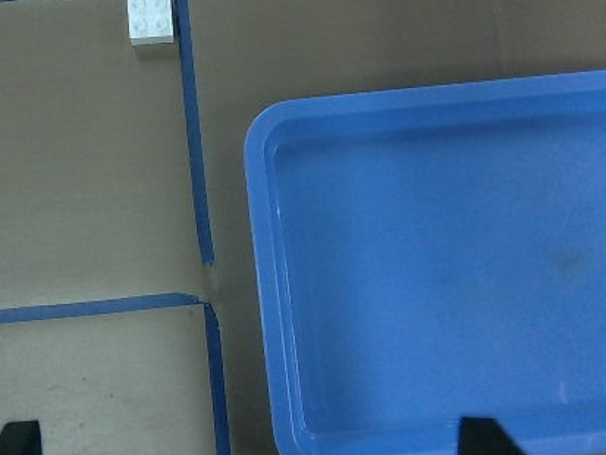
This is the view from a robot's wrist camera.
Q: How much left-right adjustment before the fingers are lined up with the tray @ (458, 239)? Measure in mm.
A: 180 millimeters to the right
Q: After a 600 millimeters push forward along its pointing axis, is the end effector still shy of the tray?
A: no
